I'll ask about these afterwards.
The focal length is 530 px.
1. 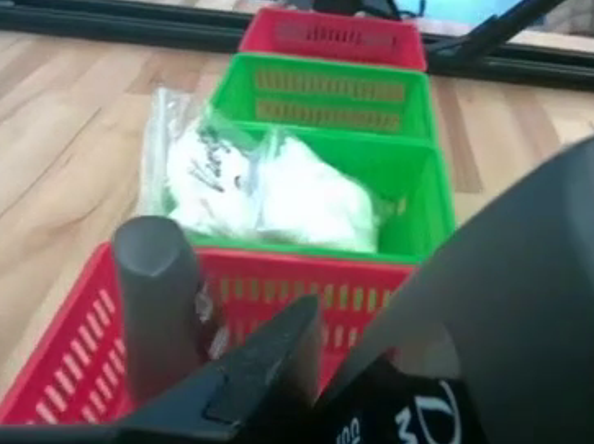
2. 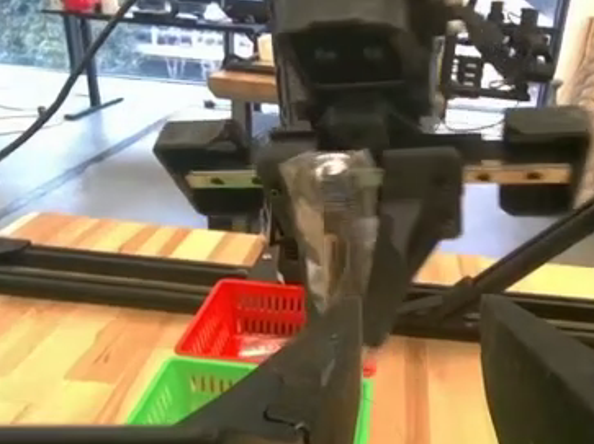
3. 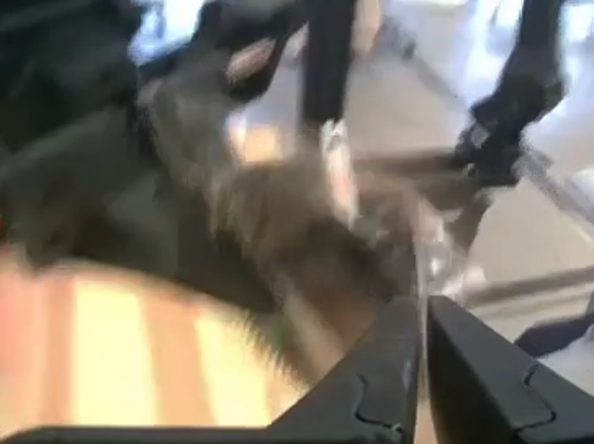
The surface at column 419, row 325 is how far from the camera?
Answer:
8.8 cm
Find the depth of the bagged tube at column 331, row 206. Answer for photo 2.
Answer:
18.5 cm
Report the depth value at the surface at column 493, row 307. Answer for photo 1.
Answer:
5.1 cm
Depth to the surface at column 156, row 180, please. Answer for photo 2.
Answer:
314.1 cm
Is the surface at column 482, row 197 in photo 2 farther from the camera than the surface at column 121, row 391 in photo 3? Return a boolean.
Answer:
True
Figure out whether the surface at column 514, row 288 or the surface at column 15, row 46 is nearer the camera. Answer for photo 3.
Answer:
The surface at column 15, row 46
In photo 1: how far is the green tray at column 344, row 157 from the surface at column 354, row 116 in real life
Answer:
11.0 cm
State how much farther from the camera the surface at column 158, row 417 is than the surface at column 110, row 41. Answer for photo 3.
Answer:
21.1 cm
